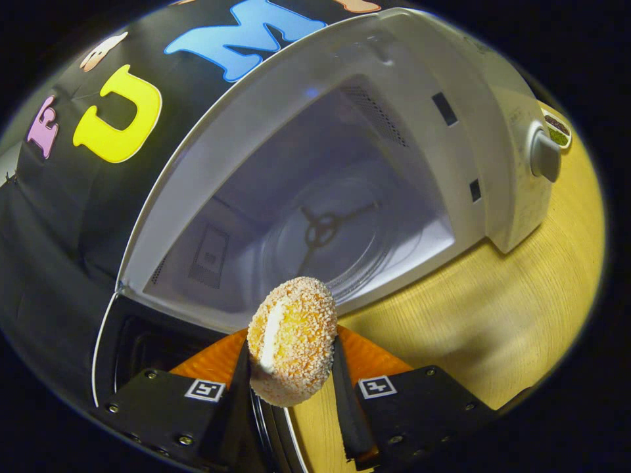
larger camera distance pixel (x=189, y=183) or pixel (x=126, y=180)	pixel (x=126, y=180)
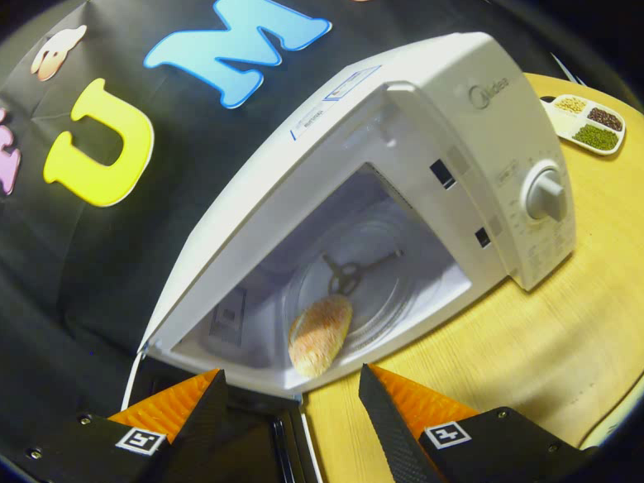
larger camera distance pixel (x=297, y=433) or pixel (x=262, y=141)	pixel (x=262, y=141)
